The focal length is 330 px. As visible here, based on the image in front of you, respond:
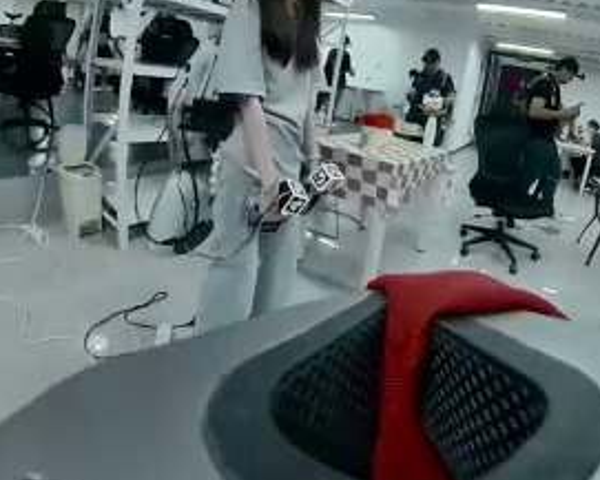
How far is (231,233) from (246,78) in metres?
0.430

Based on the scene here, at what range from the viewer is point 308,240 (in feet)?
7.428

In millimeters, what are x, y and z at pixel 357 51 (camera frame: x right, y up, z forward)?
(855, 3096, 4879)

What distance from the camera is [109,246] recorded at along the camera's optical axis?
190.4cm

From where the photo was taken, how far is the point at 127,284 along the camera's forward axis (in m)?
1.658

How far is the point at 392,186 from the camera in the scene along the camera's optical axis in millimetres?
1434

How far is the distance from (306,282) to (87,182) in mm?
1309

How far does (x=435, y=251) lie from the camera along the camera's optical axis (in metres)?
2.226

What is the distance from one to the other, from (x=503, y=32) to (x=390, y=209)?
4.617 metres

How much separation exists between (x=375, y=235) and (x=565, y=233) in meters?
2.226

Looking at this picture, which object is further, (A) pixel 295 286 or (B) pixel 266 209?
(A) pixel 295 286

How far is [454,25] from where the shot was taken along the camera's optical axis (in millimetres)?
3864

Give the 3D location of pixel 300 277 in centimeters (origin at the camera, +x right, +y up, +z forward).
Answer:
(-0.2, -20.2, 188.3)

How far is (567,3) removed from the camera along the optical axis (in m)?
2.547

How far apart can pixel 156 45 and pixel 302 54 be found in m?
2.010

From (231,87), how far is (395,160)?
0.910 metres

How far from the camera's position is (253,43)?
2.485ft

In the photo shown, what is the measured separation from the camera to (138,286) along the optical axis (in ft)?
5.446

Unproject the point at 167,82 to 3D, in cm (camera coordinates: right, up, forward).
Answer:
(-109.0, 114.6, 242.1)
